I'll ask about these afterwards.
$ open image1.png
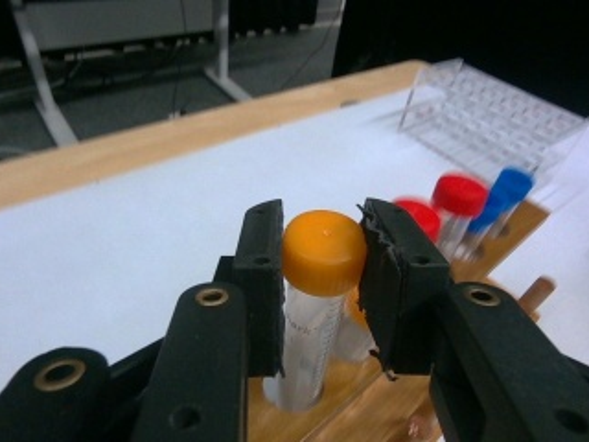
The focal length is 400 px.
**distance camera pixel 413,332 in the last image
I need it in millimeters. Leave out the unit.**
79

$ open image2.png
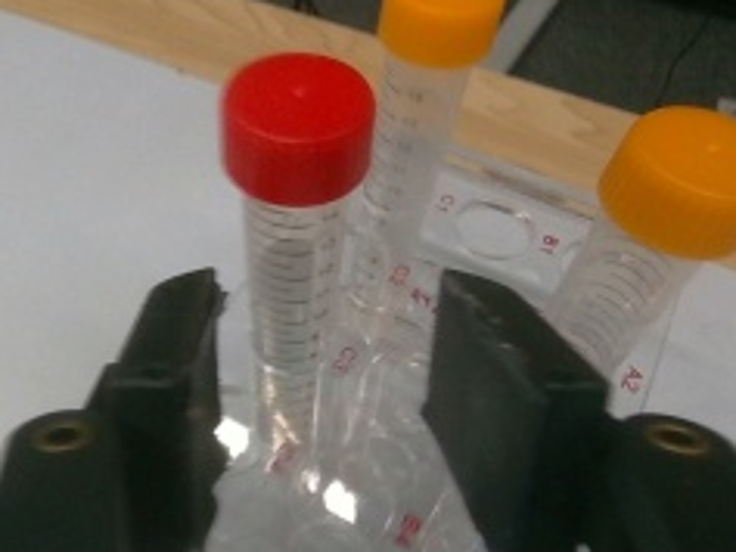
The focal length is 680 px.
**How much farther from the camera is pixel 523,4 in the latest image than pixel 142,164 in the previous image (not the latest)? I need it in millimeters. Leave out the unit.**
1074

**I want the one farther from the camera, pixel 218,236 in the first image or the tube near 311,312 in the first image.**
pixel 218,236 in the first image

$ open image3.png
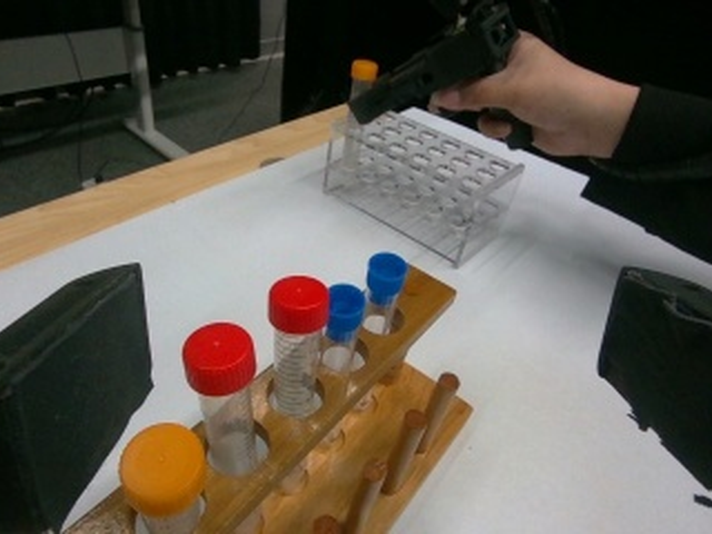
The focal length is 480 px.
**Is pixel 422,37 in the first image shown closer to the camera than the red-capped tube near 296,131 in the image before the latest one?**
Nope

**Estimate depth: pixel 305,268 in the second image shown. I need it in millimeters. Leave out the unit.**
89

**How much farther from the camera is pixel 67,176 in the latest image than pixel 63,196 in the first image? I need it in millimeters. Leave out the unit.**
1211

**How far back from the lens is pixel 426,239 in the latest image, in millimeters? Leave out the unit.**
424

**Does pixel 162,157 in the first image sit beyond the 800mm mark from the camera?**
Nope

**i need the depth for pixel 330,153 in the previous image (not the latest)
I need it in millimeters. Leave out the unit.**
87

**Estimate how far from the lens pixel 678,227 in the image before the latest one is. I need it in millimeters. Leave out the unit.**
98

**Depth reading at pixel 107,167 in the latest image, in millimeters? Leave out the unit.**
1614

